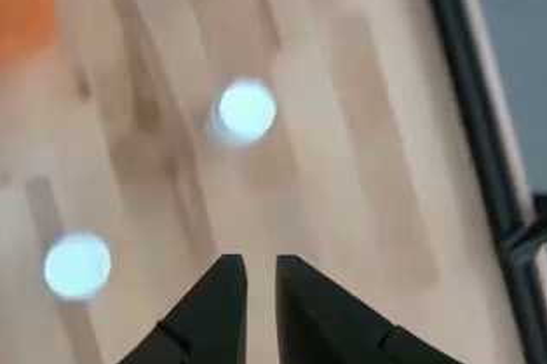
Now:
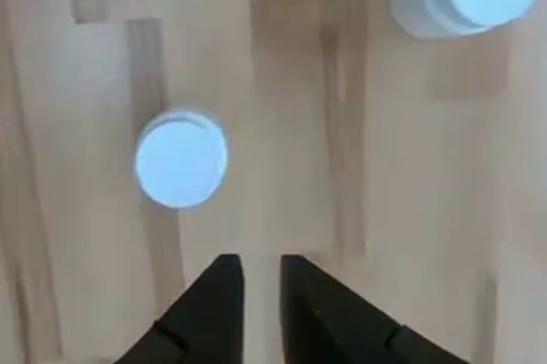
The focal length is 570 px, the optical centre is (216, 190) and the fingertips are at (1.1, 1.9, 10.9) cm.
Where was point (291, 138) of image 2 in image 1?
[159, 239]
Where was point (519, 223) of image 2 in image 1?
[334, 263]
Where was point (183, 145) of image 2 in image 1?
[76, 254]
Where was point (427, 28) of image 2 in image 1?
[232, 143]
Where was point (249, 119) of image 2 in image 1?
[125, 231]
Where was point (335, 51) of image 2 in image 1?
[176, 172]
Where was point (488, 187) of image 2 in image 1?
[306, 242]
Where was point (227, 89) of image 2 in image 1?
[105, 214]
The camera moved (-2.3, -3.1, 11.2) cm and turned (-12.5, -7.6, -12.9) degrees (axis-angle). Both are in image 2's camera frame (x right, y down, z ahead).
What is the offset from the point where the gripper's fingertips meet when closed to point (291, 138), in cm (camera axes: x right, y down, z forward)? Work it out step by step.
Same point in image 1: (159, 239)
Lens distortion: small
Corrected for the turn = (159, 239) rotated by (12.5, 7.6, 12.9) degrees = (239, 110)
Parallax in x = 239 - 291 = -52 px
Pixels from centre = 239 - 216 = 23 px
Depth = (focal length * move right - pixels from centre * move ahead) / parallax = (570 * (-2.3) - 23 * 11.2) / (-52) = (-1311 - 257.6) / (-52) = -1568.6 / (-52) = 30.2 cm
Right of the camera = (x - centre x) * depth / focal length = (291 - 216) * 30.2 / 570 = 4.0 cm
Down from the camera = (y - centre y) * depth / focal length = (138 - 190) * 30.2 / 570 = -2.8 cm
From the fingertips = (right, down, depth) - fingertips = (4.0, -2.8, 30.2) - (1.1, 1.9, 10.9) = (2.9, -4.7, 19.3) cm
Would closing now pinch that exact spot? no
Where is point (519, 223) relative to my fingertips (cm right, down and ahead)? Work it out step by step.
Same point in image 1: (334, 263)
Lens distortion: small
Corrected for the turn = (334, 263) rotated by (12.5, 7.6, 12.9) degrees = (408, 173)
Parallax in x = 408 - 519 = -111 px
Pixels from centre = 408 - 216 = 192 px
Depth = (focal length * move right - pixels from centre * move ahead) / parallax = (570 * (-2.3) - 192 * 11.2) / (-111) = (-1311 - 2150.4) / (-111) = -3461.4 / (-111) = 31.2 cm
Right of the camera ≈ 16.8 cm
Down from the camera ≈ 1.8 cm
From the fingertips = (right, down, depth) - fingertips = (16.8, 1.8, 31.2) - (1.1, 1.9, 10.9) = (15.7, -0.1, 20.3) cm
Would closing now pinch that exact spot? no
